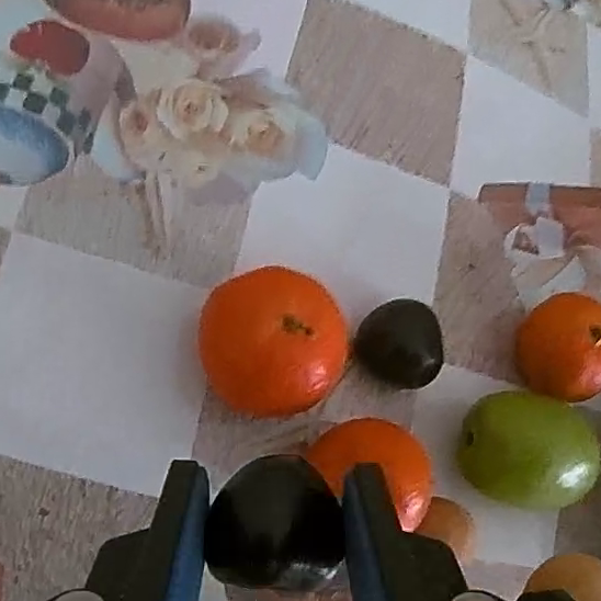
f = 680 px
1.8 centimetres wide hole, the orange seen at <270, 340> pass or not
Answer:
No.
Camera-to-orange seen at <270, 340> range? Roughly is fine. Use a full sentence.
Answer:
From the look of it, the orange seen at <270, 340> is 17 centimetres from the camera.
